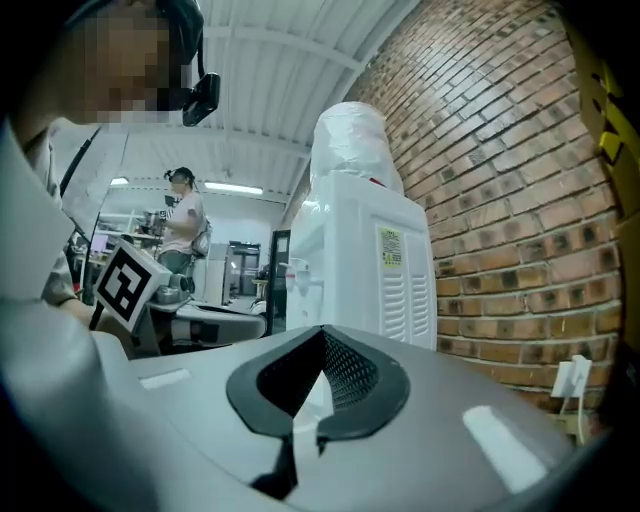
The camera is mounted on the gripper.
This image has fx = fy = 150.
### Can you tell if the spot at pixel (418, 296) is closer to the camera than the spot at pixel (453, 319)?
yes

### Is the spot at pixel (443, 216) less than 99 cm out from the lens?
yes

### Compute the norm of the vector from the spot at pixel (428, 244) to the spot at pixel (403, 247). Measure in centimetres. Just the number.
10.6

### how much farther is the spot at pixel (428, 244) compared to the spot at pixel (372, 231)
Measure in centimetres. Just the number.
7.5

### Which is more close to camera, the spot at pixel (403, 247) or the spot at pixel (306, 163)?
spot at pixel (403, 247)

